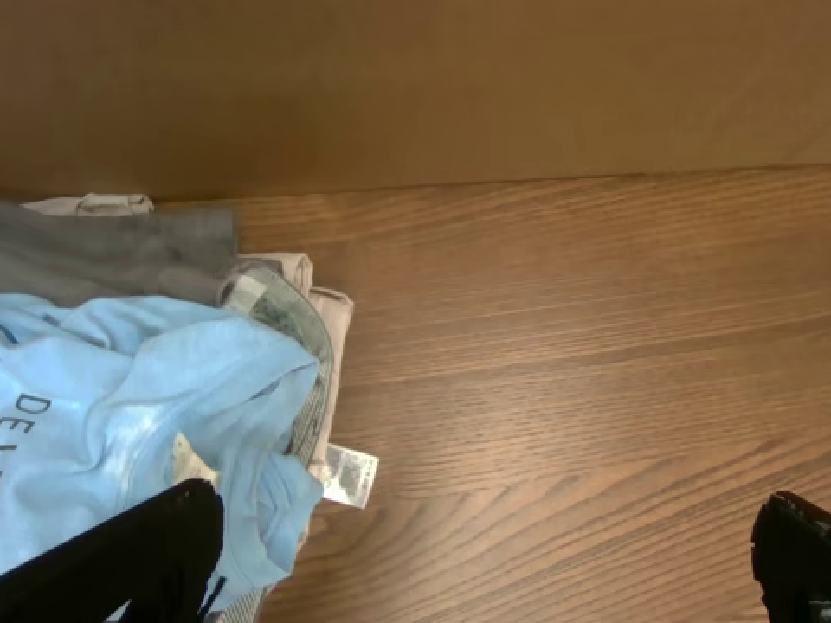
Input: will need to grip the small white tag seen at [348, 469], how wide is it
In millimeters, please.
Output: Roughly 37 millimetres.
Input: Depth reading at the small white tag seen at [348, 469] (millimeters)?
Output: 398 millimetres from the camera.
Input: For this image, determine the depth of the blue fabric. In millimeters, please.
Output: Somewhere near 281 millimetres.
